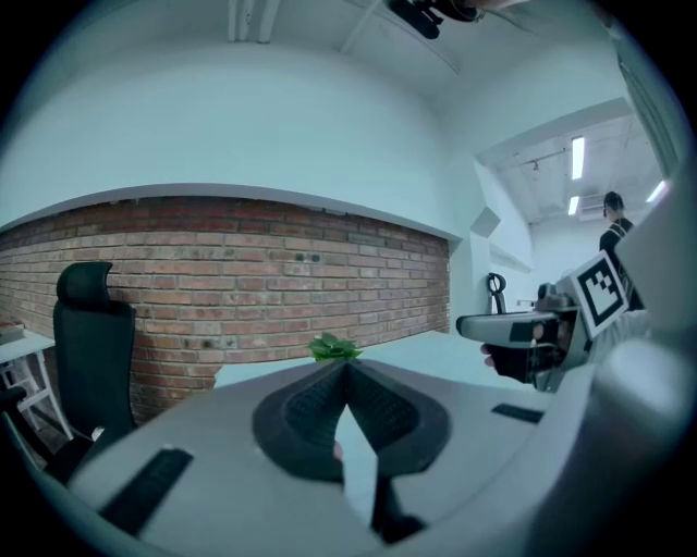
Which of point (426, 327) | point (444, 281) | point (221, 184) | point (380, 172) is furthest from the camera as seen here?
point (444, 281)

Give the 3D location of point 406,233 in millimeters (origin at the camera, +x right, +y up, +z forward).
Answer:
(372, 285, 969)

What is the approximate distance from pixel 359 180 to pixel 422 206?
417 millimetres

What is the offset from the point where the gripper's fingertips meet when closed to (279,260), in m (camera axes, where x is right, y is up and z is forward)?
(-0.283, 0.129, 0.529)

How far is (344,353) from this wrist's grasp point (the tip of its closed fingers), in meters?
0.381

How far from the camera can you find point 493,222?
1.016 metres

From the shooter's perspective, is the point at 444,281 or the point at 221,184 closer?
the point at 221,184

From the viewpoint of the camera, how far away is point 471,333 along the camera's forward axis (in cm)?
14.5

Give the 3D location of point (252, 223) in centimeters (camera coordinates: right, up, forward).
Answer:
(-38.3, 22.5, 59.2)

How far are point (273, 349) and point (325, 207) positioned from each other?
63.9cm

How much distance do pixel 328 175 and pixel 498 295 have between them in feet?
4.641

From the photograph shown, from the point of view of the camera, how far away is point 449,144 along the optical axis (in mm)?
1063

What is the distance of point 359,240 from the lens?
2.667 feet

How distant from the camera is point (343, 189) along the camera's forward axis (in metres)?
0.631

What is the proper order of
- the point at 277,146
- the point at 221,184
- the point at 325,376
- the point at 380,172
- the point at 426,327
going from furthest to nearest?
the point at 426,327 > the point at 380,172 > the point at 277,146 > the point at 221,184 > the point at 325,376

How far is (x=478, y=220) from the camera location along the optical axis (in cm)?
97.9

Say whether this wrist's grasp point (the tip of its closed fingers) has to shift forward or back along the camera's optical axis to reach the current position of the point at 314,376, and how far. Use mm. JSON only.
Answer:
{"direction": "back", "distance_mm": 30}

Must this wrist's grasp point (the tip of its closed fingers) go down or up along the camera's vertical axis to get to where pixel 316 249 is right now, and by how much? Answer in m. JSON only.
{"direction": "up", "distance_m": 0.183}

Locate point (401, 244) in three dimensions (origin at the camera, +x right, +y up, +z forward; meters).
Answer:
(0.323, 0.208, 0.941)

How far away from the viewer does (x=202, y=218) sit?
0.501m

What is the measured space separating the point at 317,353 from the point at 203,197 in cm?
73.7

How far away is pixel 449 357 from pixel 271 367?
73.0 cm

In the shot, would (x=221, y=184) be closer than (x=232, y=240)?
Yes

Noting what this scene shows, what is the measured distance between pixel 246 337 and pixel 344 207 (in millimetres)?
673

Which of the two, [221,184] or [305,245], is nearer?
[221,184]

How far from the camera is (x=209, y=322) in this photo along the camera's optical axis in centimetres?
50.6

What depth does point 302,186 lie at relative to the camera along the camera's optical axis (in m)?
0.555
